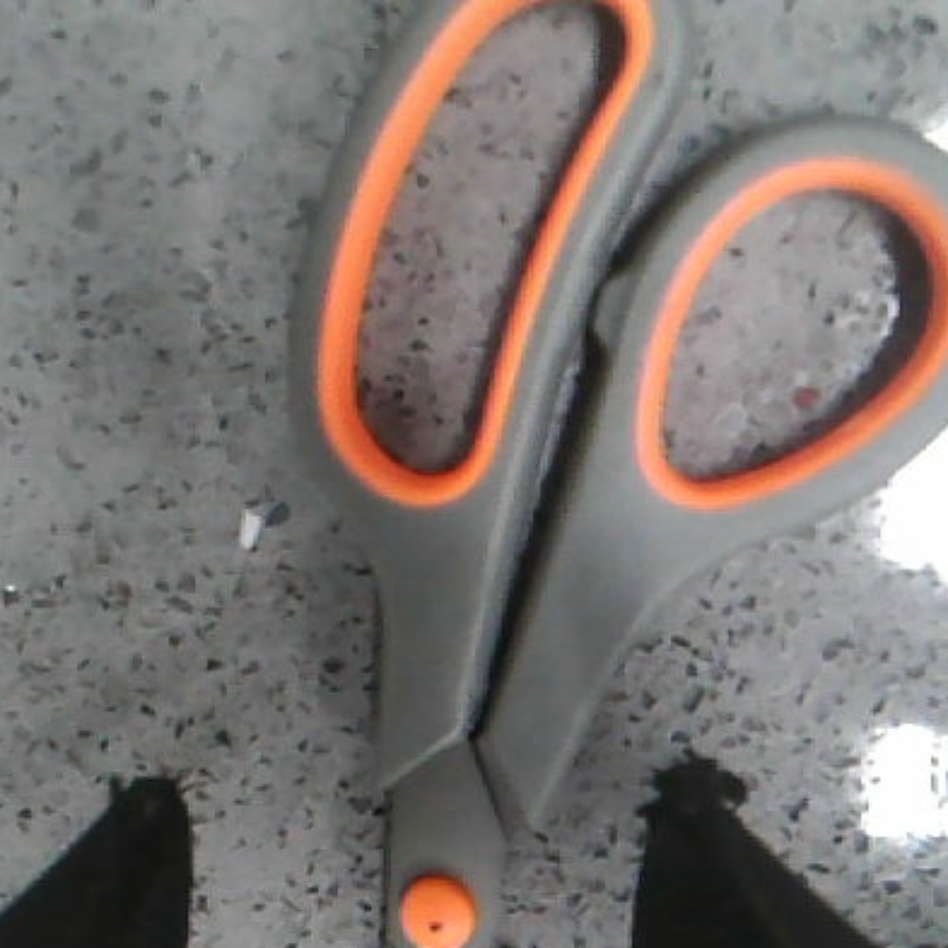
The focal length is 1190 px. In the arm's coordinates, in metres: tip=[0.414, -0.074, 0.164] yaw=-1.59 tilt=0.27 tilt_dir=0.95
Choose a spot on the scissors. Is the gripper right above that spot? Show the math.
Scissors: at (522, 584)
Where the gripper would land: (471, 738)
Error right in the image ≈ 0.005 m
Error up in the image ≈ 0.020 m
Image right, in the arm's axes = (cos(yaw), sin(yaw)) = (cos(-1.59), sin(-1.59)) = (-0.019, -1.000)
Image up, in the arm's axes = (-sin(yaw), cos(yaw)) = (1.000, -0.019)
Move = error right × image right + error up × image up = 0.005 × (-0.019, -1.000) + 0.020 × (1.000, -0.019) = (0.020, -0.005) m
Goal = tip + move = (0.414, -0.074) + (0.020, -0.005) = (0.434, -0.079) m
Length of the move = √(0.020² + (-0.005)²) = 0.021 m
Lined up (within 0.02 m)? 0.021 ≥ 0.02, so no
